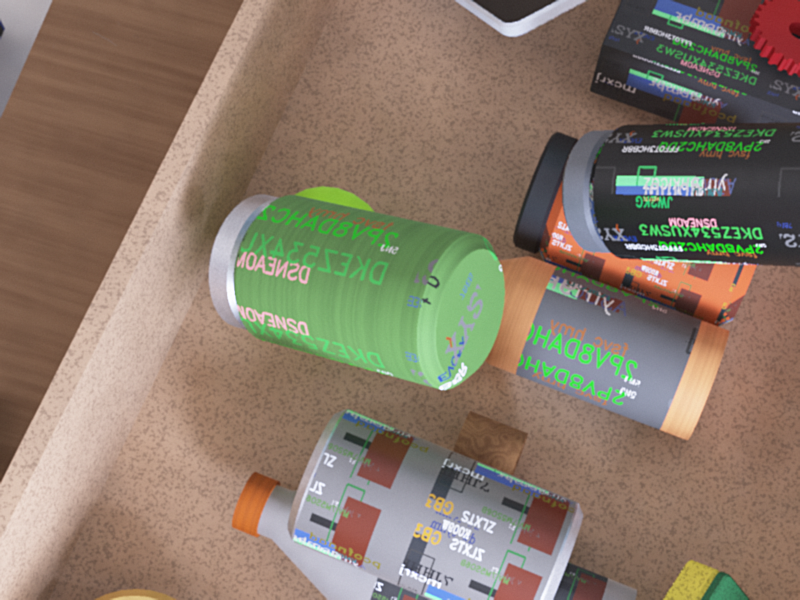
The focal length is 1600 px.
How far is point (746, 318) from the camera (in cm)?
86.8
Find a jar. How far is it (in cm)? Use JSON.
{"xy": [359, 287], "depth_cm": 71.1}
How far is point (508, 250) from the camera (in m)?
0.883
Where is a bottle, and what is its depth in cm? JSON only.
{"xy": [606, 346], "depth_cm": 80.1}
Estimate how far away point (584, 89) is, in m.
0.916
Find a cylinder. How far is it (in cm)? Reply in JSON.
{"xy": [491, 442], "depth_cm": 81.5}
